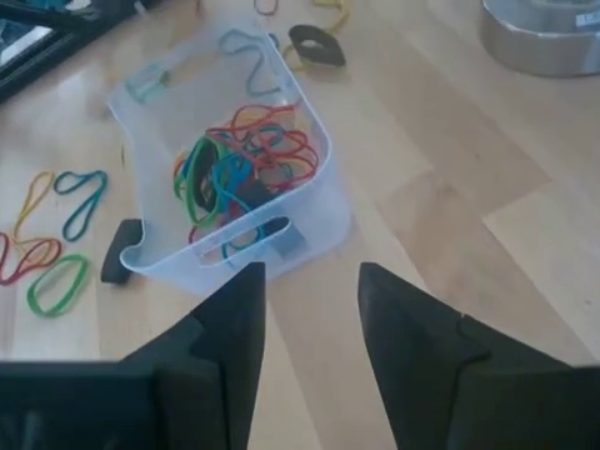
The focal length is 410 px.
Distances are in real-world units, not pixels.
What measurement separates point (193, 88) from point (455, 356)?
16.82 inches

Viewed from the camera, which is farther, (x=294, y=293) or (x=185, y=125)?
(x=185, y=125)

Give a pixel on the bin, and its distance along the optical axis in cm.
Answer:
(236,163), 30.9 cm

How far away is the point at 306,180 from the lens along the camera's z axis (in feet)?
1.001

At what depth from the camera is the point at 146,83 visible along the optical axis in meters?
0.474

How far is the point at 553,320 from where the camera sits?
21.1 centimetres

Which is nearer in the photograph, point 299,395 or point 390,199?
point 299,395

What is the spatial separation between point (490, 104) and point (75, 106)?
19.21 inches

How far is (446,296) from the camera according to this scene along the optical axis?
23.5 cm

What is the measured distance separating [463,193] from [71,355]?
0.311m

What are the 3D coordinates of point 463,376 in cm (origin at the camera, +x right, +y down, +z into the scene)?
(2.4, 2.3, 6.3)

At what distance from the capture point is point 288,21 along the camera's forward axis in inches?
16.99

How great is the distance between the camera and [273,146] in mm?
332

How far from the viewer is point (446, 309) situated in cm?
8.4

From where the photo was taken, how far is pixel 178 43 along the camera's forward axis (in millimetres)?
496

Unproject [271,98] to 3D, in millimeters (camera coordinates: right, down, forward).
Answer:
(-27, -118, 377)

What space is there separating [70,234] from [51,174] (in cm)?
11.3

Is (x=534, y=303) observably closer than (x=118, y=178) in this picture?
Yes
